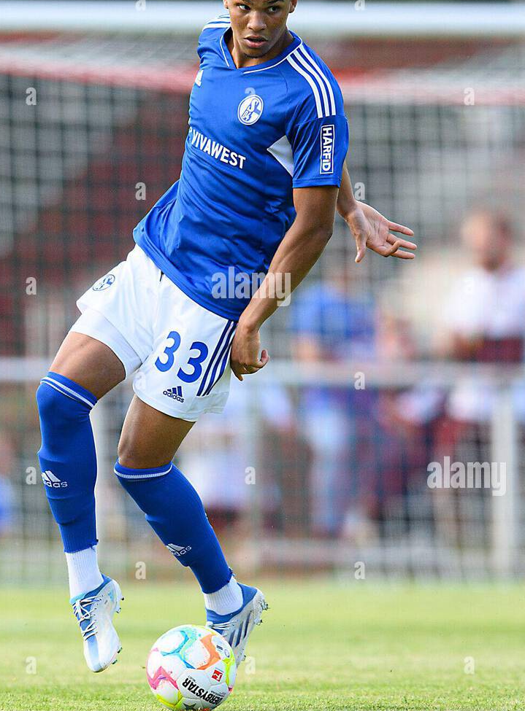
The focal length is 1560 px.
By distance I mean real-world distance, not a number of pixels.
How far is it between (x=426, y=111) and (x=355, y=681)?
7.29 metres

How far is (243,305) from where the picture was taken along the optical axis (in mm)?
5298

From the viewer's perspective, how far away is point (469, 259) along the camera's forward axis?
483 inches

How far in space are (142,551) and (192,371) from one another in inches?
251

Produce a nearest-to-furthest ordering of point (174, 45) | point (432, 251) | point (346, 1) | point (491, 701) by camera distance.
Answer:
point (491, 701)
point (174, 45)
point (432, 251)
point (346, 1)

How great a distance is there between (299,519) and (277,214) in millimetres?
6613

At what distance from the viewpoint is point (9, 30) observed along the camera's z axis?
10698 millimetres

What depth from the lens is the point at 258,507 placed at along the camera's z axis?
432 inches

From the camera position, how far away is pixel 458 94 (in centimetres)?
1181

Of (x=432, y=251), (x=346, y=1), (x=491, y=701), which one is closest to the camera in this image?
(x=491, y=701)

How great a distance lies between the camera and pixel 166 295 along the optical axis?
5264 mm

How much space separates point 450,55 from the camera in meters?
12.5

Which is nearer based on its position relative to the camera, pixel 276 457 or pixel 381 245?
pixel 381 245

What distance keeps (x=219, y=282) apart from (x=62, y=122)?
686 centimetres

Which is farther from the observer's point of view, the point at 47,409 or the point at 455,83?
the point at 455,83

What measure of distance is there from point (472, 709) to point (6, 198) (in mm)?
7682

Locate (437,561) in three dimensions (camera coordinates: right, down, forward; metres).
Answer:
(1.30, 1.53, 11.60)

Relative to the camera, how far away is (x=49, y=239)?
472 inches

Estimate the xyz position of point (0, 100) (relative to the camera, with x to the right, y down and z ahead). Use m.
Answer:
(-1.96, -1.92, 11.61)

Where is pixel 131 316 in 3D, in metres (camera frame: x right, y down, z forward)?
(-0.44, -0.13, 5.25)

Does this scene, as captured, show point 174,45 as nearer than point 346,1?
Yes

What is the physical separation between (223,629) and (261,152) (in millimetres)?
1680

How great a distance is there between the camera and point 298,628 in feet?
26.1
